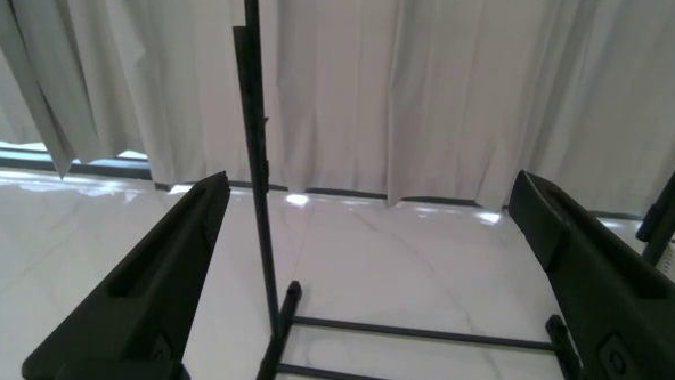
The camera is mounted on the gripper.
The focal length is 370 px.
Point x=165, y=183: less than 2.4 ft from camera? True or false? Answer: False
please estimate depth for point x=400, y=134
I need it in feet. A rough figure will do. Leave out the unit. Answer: 5
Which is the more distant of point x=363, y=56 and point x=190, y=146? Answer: point x=190, y=146
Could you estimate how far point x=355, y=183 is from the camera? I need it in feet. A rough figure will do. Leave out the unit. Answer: 5
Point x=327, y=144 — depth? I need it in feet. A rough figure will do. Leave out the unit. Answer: 5
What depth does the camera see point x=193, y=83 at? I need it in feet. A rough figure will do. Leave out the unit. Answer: 5
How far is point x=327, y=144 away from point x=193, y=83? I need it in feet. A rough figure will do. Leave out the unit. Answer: 2
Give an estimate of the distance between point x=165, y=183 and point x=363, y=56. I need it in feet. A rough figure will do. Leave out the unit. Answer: 3
